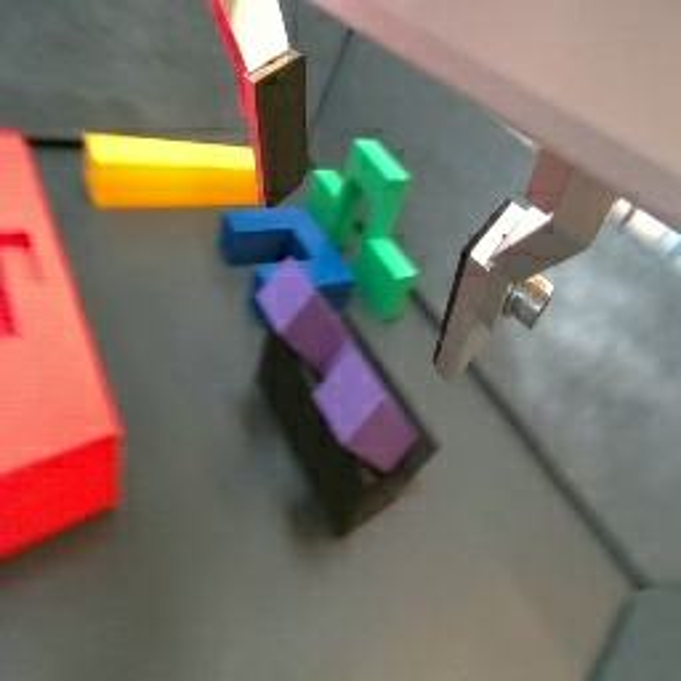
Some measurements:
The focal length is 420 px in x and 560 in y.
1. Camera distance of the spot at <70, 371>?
It's about 21.4 cm away.
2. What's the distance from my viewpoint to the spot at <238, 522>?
It's 25.9 cm away.
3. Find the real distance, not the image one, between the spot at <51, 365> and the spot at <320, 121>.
Close to 49.6 cm.
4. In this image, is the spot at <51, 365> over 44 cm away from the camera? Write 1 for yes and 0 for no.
0
